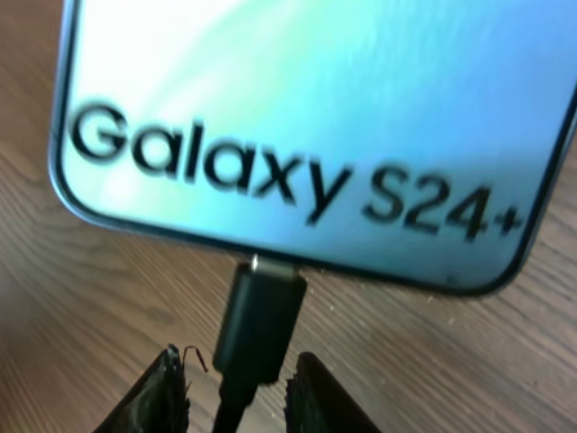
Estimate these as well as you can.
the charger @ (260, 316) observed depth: 7.0 cm
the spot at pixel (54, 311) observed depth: 29.5 cm
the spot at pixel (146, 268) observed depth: 27.1 cm
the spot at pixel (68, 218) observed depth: 31.0 cm
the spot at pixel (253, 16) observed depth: 5.5 cm
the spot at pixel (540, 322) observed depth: 18.6 cm
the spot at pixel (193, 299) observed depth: 25.2 cm
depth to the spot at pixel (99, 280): 28.4 cm
